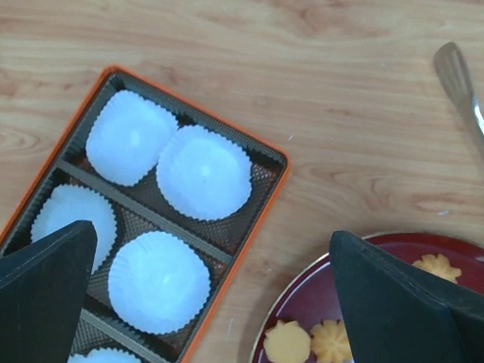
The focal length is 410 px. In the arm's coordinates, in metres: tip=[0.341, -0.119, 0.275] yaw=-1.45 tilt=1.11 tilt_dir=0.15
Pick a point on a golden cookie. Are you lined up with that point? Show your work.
Golden cookie: pixel (287, 342)
Where the gripper would land if lowered straight down: (226, 264)
Gap right in the image ≈ 0.055 m
Gap up in the image ≈ -0.067 m
Image right, in the arm's axes = (cos(yaw), sin(yaw)) = (cos(-1.45), sin(-1.45)) = (0.121, -0.993)
Image up, in the arm's axes = (-sin(yaw), cos(yaw)) = (0.993, 0.121)
Move = gap right * image right + gap up * image up = 0.055 * (0.121, -0.993) + (-0.067) * (0.993, 0.121) = (-0.060, -0.063) m
New position = tip + move = (0.341, -0.119) + (-0.060, -0.063) = (0.281, -0.182) m
Length of the move = sqrt((-0.060)^2 + (-0.063)^2) = 0.087 m
Lined up (within 0.02 m)? 0.087 >= 0.02, so no
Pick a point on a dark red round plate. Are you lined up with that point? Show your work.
Dark red round plate: pixel (307, 304)
Where the gripper would land if lowered straight down: (226, 264)
Gap right in the image ≈ 0.076 m
Gap up in the image ≈ -0.034 m
Image right, in the arm's axes = (cos(yaw), sin(yaw)) = (cos(-1.45), sin(-1.45)) = (0.121, -0.993)
Image up, in the arm's axes = (-sin(yaw), cos(yaw)) = (0.993, 0.121)
Move = gap right * image right + gap up * image up = 0.076 * (0.121, -0.993) + (-0.034) * (0.993, 0.121) = (-0.025, -0.080) m
New position = tip + move = (0.341, -0.119) + (-0.025, -0.080) = (0.316, -0.199) m
Length of the move = sqrt((-0.025)^2 + (-0.080)^2) = 0.084 m
Lined up (within 0.02 m)? 0.084 >= 0.02, so no
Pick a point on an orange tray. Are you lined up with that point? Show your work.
Orange tray: pixel (220, 238)
Where the gripper would land if lowered straight down: (226, 264)
Gap right in the image ≈ -0.006 m
Gap up in the image ≈ 0.025 m
Image right, in the arm's axes = (cos(yaw), sin(yaw)) = (cos(-1.45), sin(-1.45)) = (0.121, -0.993)
Image up, in the arm's axes = (-sin(yaw), cos(yaw)) = (0.993, 0.121)
Move = gap right * image right + gap up * image up = -0.006 * (0.121, -0.993) + 0.025 * (0.993, 0.121) = (0.024, 0.009) m
New position = tip + move = (0.341, -0.119) + (0.024, 0.009) = (0.365, -0.110) m
Length of the move = sqrt(0.024^2 + 0.009^2) = 0.026 m
Lined up (within 0.02 m)? 0.026 >= 0.02, so no
